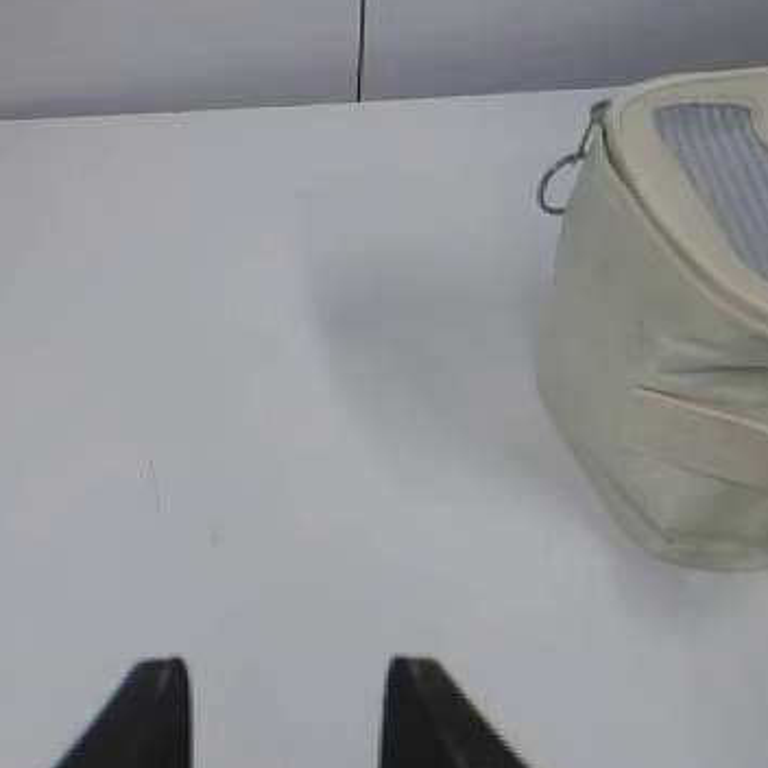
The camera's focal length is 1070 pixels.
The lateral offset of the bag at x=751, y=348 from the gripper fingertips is 0.160 m right.
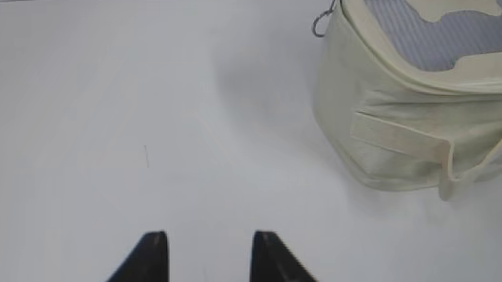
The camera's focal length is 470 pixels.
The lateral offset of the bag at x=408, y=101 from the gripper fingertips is 0.159 m right.
